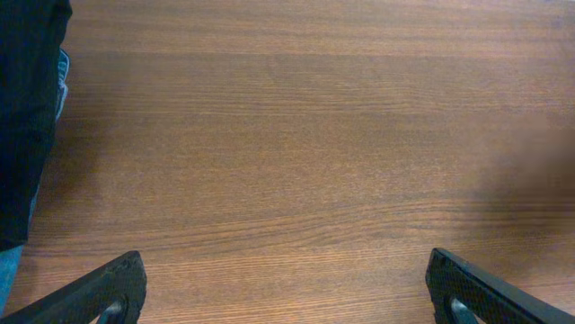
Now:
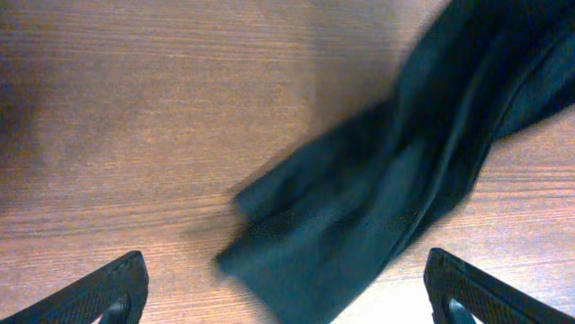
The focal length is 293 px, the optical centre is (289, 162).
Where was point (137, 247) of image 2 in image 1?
[169, 264]
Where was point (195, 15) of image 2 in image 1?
[220, 82]
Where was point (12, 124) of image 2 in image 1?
[79, 167]
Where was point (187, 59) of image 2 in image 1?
[213, 116]
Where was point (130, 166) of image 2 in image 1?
[166, 198]
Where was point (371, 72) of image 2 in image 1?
[361, 122]
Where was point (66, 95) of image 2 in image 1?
[120, 144]
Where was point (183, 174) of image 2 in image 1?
[208, 205]
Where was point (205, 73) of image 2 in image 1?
[227, 126]
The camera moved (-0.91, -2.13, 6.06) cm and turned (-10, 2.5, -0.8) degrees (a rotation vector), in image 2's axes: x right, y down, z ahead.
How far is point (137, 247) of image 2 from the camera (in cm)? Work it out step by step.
In image 1: (169, 264)
Lens distortion: small
Without the rotation = (169, 264) rotated by (10, -2.5, 0.8) degrees = (158, 209)
Disparity in y = 209 - 247 = -38 px
Pixels from centre = 209 - 162 = 47 px
Depth = (focal length · move down - pixels from centre · move ahead) / disparity = (293 · (-2.13) - 47 · 6.06) / (-38) = (-624.09 - 284.82) / (-38) = -908.91 / (-38) = 23.9 cm
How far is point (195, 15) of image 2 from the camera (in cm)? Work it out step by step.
In image 1: (220, 82)
Lens distortion: small
Without the rotation = (220, 82) rotated by (10, -2.5, 0.8) degrees = (203, 21)
Disparity in x = 203 - 195 = 8 px, too small to triangulate
Estimated depth ≈ 30.8 cm
